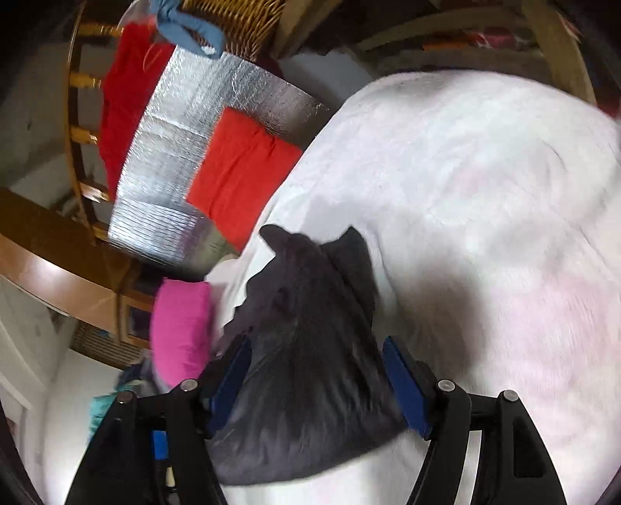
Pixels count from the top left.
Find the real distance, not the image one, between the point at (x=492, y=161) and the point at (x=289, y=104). Approx. 81.3 centimeters.
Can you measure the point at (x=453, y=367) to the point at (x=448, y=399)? Approx. 9.1 centimeters.
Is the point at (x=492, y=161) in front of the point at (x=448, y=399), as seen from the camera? No.
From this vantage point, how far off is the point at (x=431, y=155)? Approx. 20.9 centimeters.
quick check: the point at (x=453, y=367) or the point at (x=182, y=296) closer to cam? The point at (x=453, y=367).
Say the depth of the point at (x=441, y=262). Approx. 17.2 centimeters.
